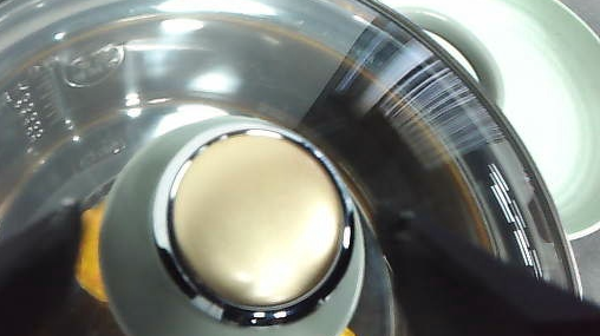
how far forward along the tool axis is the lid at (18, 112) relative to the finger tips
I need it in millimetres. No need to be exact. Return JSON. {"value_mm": 74}
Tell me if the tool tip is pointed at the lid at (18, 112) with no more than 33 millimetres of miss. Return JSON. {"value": false}
